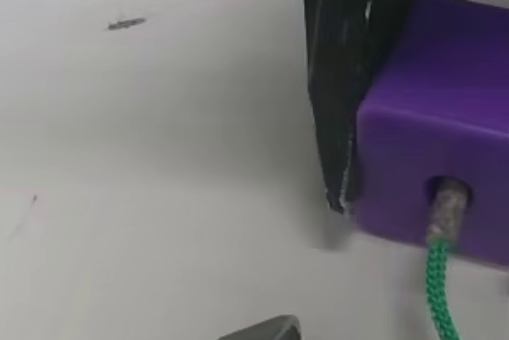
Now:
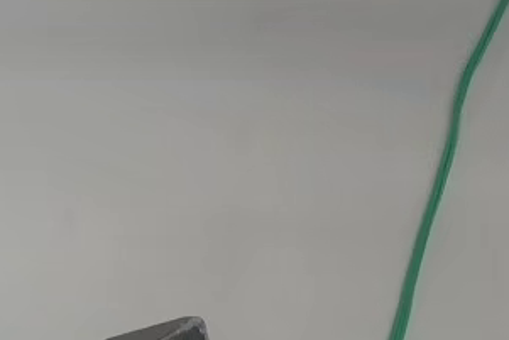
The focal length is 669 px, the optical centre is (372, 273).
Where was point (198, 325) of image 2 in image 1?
on the gripper
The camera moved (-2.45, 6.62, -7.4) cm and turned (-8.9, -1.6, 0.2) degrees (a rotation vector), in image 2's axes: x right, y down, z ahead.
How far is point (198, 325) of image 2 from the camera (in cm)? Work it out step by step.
Same point in image 1: it moves with the camera, so can't triangulate
Depth by eye ≈ 10.0 cm
